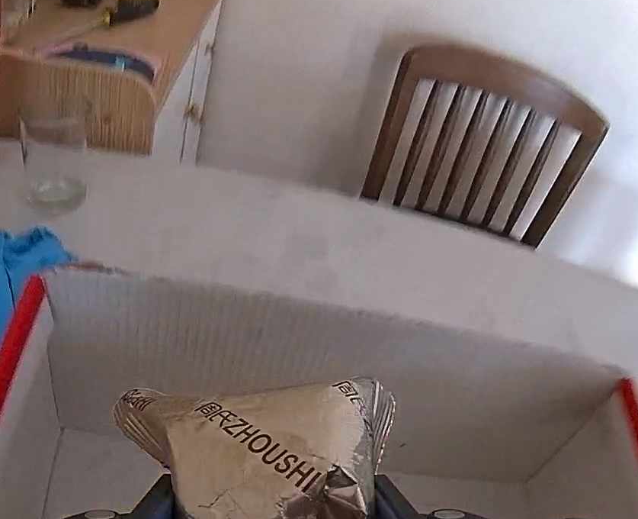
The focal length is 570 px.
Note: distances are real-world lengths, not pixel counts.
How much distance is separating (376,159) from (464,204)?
236 mm

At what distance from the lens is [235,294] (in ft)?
0.740

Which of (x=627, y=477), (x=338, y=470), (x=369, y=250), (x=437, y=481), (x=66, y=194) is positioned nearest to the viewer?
(x=338, y=470)

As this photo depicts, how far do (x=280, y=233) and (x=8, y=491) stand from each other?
0.992 ft

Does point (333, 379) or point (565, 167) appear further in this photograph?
point (565, 167)

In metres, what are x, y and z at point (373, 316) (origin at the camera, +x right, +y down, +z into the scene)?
(0.023, 0.023, 0.236)

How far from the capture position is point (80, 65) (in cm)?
44.3

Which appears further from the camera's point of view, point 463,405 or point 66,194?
point 66,194

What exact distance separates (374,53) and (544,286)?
27.81 inches

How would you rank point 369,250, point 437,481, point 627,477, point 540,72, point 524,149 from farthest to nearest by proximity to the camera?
point 524,149
point 540,72
point 369,250
point 437,481
point 627,477

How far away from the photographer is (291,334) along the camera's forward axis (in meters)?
0.239

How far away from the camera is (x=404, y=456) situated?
29.1 cm

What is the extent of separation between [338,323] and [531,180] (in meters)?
1.016

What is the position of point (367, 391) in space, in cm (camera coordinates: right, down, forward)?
(1.3, 3.3, 14.1)

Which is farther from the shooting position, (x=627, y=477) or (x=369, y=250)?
(x=369, y=250)

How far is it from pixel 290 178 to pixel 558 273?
78.5 centimetres

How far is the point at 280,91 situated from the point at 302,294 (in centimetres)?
78.7

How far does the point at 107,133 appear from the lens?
18.90 inches

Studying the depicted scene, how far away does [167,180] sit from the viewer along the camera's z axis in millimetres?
462

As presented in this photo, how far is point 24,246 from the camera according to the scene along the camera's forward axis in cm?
32.3

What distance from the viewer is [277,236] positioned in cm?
44.0

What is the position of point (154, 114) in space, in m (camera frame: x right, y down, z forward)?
(-0.142, -0.131, 0.481)

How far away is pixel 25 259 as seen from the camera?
311 mm
